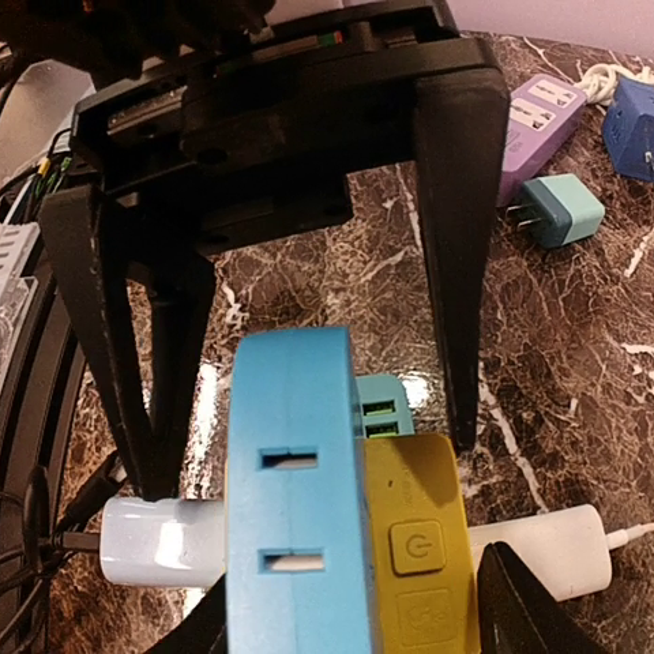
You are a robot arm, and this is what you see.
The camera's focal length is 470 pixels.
**If the teal adapter were nudged slightly to the right from the camera's view, would the teal adapter and the yellow block near x=418, y=545 end up closer together or further apart? Format: JSON**
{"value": "further apart"}

**Say the dark-blue cube plug near x=650, y=136 is blown leftward. Does it drift toward the edge or the middle of the image? Format: JSON**
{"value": "the middle"}

**After a quarter turn clockwise of the image, which of the teal adapter or the blue plug near x=293, y=504 lies closer to the right edge? Format: JSON**
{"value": "the teal adapter"}

**If the camera were focused on the dark-blue cube plug near x=650, y=136, would switching to the yellow block near x=418, y=545 mean focusing nearer? Format: JSON**
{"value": "yes"}

**If one arm comes in from the left edge of the photo and another from the right, which arm is nearer to the teal adapter, left or right? Format: JSON**
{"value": "right"}

**Facing the same way as the lens, would the dark-blue cube plug near x=650, y=136 be off to your right or left? Format: JSON**
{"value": "right"}

